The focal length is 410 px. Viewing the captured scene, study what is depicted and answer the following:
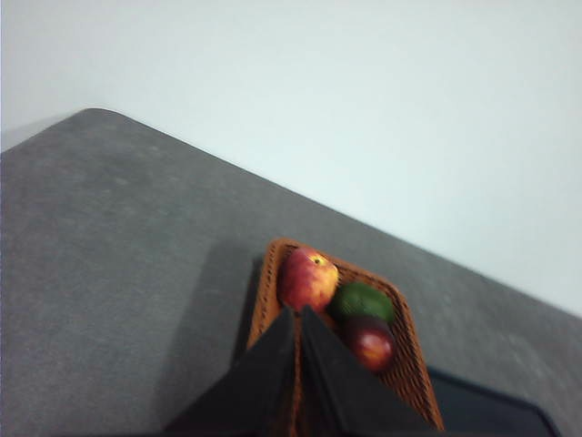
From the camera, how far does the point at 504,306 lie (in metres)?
0.826

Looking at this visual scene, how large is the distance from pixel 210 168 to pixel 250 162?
0.081m

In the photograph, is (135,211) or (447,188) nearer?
(135,211)

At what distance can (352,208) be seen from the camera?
0.827 meters

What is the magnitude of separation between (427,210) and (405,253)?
0.324 ft

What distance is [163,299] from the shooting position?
43.4cm

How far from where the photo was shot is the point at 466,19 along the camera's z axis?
652 mm

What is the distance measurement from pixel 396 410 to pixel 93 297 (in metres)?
0.390

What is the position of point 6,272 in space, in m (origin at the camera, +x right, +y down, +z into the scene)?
(-0.263, 0.048, 0.374)

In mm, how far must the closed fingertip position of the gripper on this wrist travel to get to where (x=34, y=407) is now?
278

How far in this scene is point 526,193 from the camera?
81.1 centimetres

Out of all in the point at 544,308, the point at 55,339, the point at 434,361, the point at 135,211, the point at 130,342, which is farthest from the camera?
the point at 544,308

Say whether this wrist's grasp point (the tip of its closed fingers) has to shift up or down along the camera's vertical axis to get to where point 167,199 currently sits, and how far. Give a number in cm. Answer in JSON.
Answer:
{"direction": "up", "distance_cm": 5.7}

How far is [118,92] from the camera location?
71.3 centimetres

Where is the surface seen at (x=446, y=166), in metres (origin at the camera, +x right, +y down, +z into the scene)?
(0.281, -0.100, 0.781)

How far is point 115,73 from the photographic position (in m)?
0.697

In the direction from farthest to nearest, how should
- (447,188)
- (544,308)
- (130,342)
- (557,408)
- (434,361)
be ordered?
(544,308) > (447,188) > (557,408) > (434,361) > (130,342)

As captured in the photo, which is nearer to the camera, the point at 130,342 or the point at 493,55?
the point at 130,342

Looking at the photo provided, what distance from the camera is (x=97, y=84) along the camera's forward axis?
705 millimetres

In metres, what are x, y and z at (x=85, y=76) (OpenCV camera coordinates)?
(-0.356, -0.239, 0.698)

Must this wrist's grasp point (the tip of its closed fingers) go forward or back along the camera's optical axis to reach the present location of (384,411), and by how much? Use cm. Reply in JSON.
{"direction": "back", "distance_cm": 5.2}

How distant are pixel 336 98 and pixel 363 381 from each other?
67.9 centimetres

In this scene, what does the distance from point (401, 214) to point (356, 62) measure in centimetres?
31.2

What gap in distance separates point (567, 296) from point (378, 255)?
51.9 centimetres

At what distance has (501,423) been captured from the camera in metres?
0.522

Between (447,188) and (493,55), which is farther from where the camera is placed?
(447,188)

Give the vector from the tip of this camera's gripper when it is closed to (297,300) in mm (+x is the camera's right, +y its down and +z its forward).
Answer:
(-1, 63, 345)
